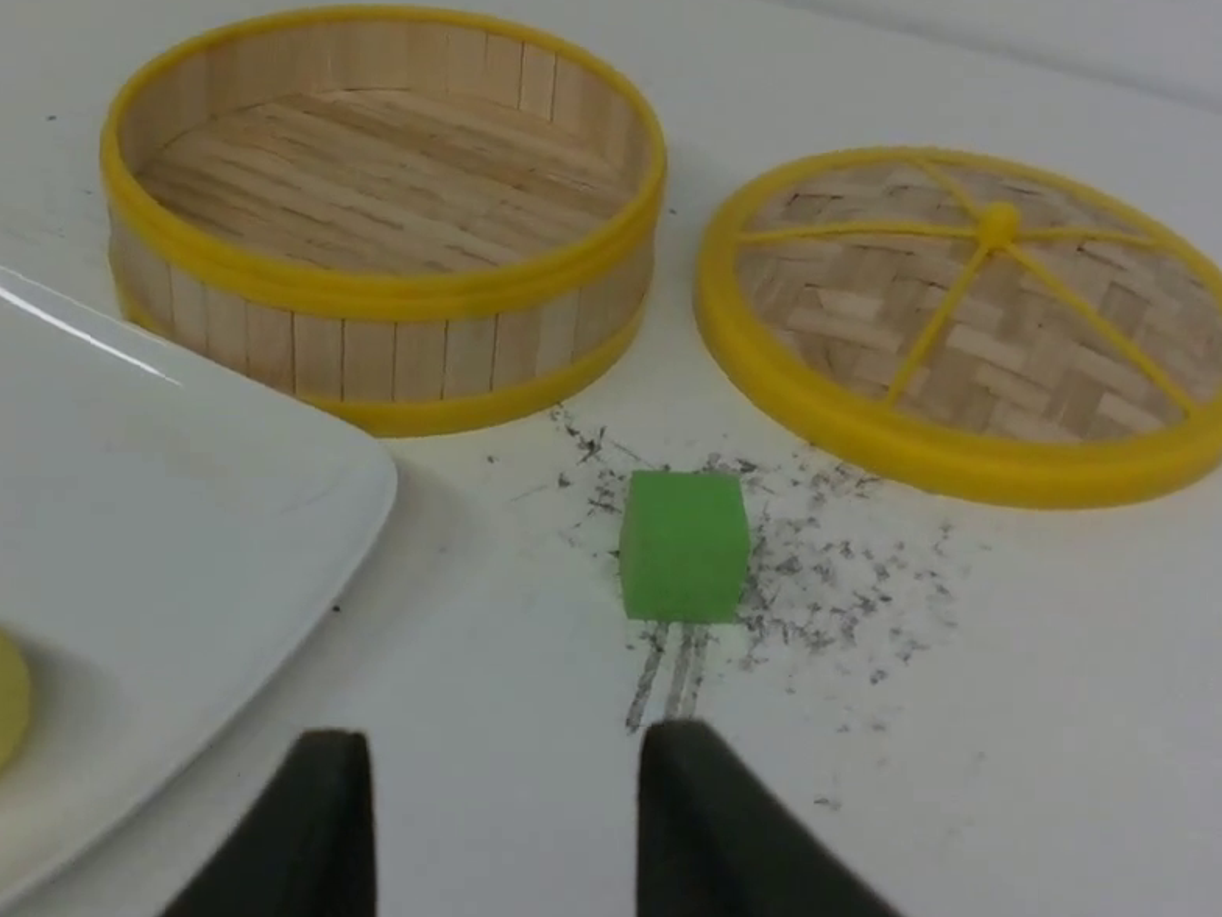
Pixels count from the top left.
For the steamer basket at (x=384, y=164), the width is 181 mm.
For the green cube, the width is 37 mm.
As far as I can tell, the white plate is 442 mm from the camera.
Of the green cube and the steamer basket at (x=384, y=164), the one farther from the camera is the steamer basket.
